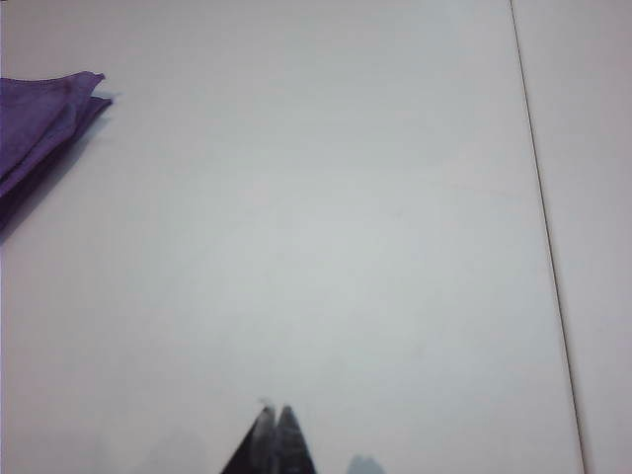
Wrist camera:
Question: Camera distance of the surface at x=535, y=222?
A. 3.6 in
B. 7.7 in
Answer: B

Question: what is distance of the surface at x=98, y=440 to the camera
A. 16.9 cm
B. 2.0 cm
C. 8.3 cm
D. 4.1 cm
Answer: A

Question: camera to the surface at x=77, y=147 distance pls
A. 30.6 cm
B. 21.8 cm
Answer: A

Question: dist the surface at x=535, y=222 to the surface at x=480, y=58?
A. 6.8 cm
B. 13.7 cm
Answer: B

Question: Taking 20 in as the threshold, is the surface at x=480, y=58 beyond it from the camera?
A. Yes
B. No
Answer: B

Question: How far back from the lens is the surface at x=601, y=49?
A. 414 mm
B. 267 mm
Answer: B

